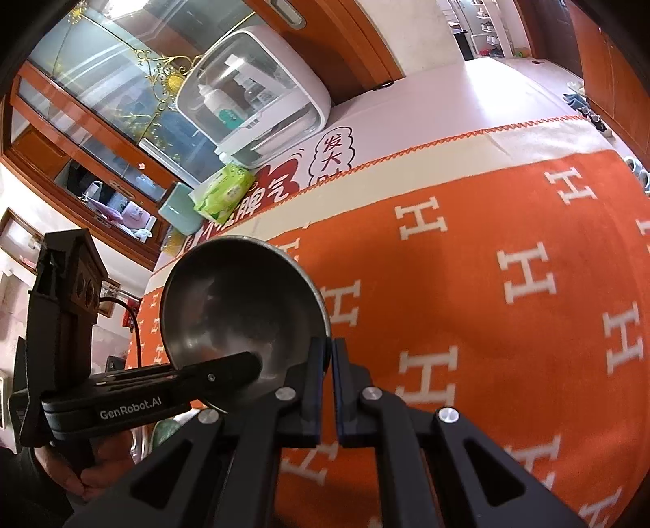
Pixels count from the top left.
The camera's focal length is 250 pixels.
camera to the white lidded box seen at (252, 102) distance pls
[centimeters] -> Approx. 39.6 centimeters.
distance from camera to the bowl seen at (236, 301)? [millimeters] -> Approx. 150 millimeters.
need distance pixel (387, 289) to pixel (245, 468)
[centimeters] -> Approx. 18.7 centimeters.
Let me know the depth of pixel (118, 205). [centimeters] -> Approx. 145.9 centimeters.
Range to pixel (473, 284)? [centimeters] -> Approx. 17.0 centimeters.
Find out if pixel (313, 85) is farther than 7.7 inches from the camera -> Yes.
